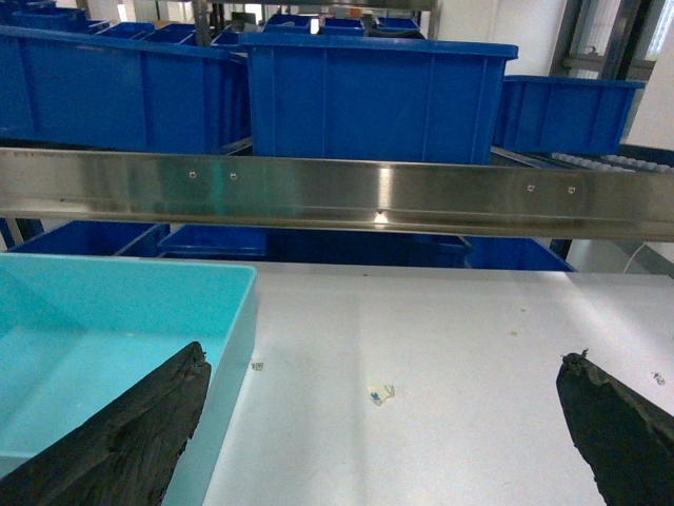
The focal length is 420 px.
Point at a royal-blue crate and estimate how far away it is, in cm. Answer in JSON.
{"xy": [333, 97], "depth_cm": 55.3}
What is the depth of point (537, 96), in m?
1.003
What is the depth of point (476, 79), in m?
0.537
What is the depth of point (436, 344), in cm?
51.2
